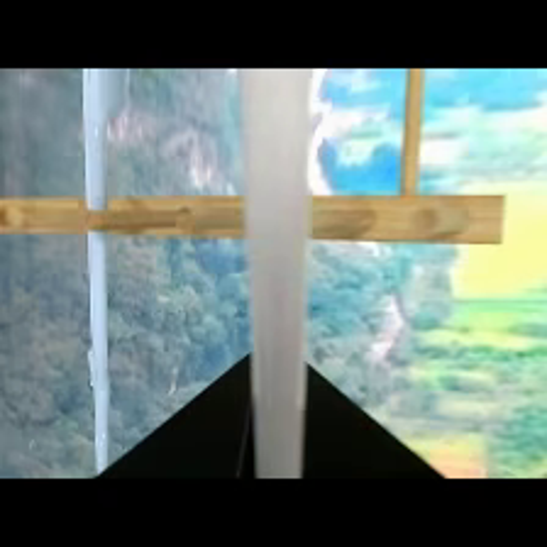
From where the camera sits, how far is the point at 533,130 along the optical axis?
0.23m

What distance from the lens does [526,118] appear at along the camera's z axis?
23.6 centimetres

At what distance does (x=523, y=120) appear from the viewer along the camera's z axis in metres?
0.24

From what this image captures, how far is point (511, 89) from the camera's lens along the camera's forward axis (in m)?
0.24
